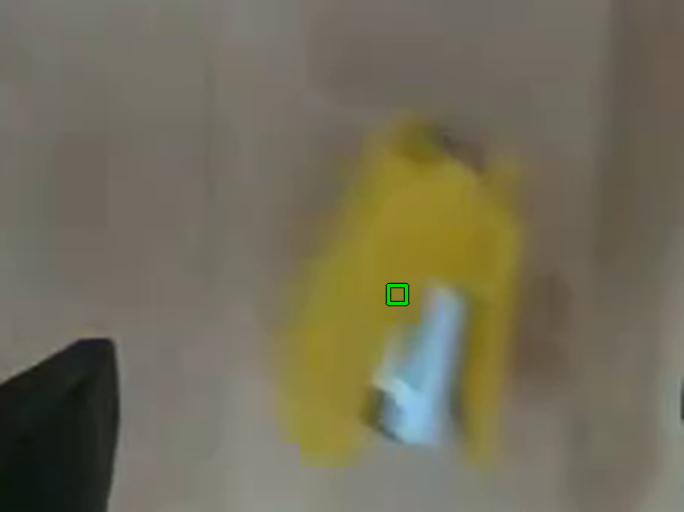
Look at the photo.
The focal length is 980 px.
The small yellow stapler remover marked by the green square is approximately 2.7 cm in width.
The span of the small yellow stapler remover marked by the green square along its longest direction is 4.1 cm.
